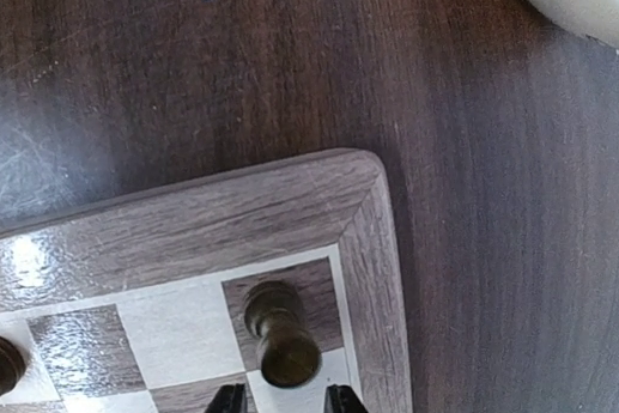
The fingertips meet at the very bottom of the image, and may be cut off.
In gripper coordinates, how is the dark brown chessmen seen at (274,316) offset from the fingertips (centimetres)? left 0.3, up 2.1, forward 1.1
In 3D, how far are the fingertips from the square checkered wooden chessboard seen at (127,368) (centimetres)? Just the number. 4.9
